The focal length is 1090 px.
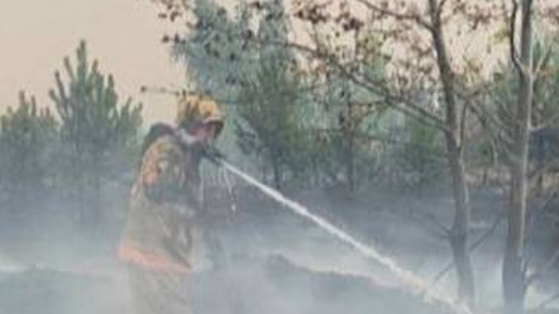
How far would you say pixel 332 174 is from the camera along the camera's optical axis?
30976 millimetres

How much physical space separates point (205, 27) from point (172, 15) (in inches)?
14.7

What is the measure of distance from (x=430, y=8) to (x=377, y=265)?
1553 centimetres

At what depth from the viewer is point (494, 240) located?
2761cm

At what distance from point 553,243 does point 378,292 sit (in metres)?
16.1

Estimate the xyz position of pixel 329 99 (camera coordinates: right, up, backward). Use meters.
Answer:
(0.52, 0.59, -11.38)

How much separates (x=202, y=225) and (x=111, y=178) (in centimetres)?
2534

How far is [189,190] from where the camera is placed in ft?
29.3

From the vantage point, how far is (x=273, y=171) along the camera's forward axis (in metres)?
30.8

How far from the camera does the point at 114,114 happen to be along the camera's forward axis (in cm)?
3359

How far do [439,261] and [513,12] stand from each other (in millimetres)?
16835

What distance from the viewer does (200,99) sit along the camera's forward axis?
8976 mm

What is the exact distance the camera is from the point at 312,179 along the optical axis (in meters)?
33.3

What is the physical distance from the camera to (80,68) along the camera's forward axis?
111 feet

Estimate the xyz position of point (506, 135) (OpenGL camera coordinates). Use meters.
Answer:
(2.43, 0.23, -11.78)

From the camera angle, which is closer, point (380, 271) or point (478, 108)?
point (478, 108)

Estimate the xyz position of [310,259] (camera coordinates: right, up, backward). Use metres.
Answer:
(0.75, -2.49, -26.38)

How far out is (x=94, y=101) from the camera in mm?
33313

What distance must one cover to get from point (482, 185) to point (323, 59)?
2012cm
